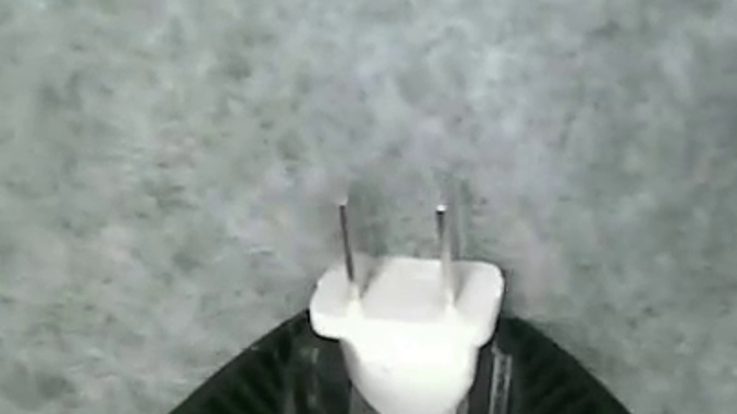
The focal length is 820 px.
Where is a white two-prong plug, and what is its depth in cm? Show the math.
Location: (413, 321)
Edge pixels: (311, 322), (476, 366)
Span in the image = sqrt((476 - 311)**2 + (366 - 322)**2) = 171 px
True span ~ 2.2 cm
Depth = focal length * true span / span in the image = 820 * 2.2 / 171 = 10.5 cm
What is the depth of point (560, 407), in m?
0.101
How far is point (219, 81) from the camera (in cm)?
10.2
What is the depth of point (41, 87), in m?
0.102
